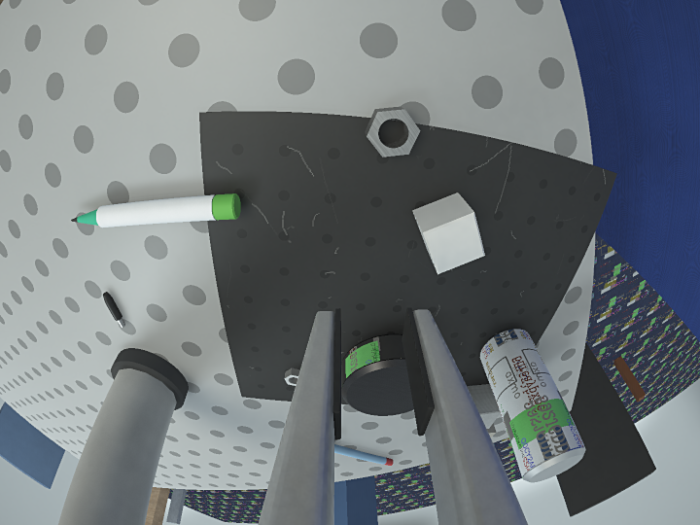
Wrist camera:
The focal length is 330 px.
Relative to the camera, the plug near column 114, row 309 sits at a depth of 24.1cm.
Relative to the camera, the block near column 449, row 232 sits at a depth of 18.0cm.
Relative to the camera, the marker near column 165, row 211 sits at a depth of 18.4cm.
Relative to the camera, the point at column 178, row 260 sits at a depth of 22.3cm.
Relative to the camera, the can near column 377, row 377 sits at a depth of 24.7cm.
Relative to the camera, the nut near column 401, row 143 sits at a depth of 17.4cm.
